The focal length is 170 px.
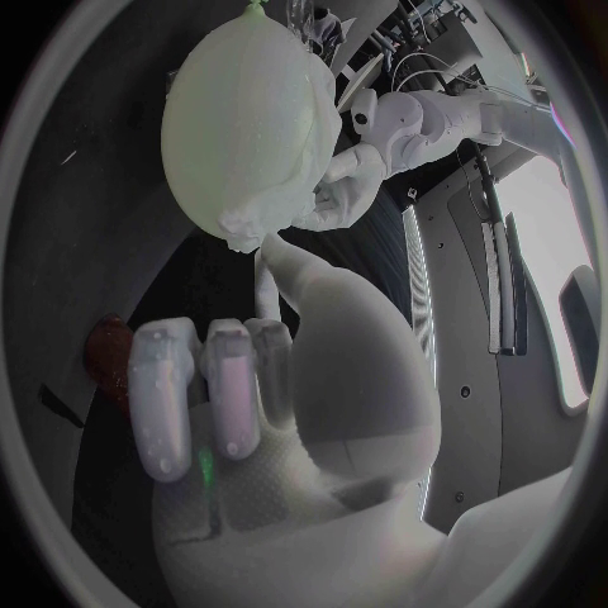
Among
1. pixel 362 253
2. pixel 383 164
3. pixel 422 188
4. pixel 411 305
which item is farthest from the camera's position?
pixel 422 188

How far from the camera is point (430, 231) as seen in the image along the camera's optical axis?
1.730 m

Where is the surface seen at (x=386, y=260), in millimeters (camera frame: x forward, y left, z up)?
(1441, -811, 323)

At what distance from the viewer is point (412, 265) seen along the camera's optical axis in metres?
1.782

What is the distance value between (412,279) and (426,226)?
2.374 feet

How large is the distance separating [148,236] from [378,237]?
164.0 cm

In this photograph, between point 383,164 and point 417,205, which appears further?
point 417,205

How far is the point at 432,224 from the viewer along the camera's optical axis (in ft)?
5.673

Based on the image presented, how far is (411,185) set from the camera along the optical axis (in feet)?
6.722

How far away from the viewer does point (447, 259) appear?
1401 mm

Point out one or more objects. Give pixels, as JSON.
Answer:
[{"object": "dark red holder", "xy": [107, 356]}]

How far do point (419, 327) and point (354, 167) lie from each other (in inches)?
66.39

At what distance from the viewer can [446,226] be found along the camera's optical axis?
1531 mm

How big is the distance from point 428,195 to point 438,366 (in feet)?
6.799

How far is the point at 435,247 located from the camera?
159.3cm

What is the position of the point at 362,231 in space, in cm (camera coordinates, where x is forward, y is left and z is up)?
(129.5, -52.1, 47.6)

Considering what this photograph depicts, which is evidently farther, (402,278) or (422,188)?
(422,188)

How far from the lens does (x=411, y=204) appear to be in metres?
2.197
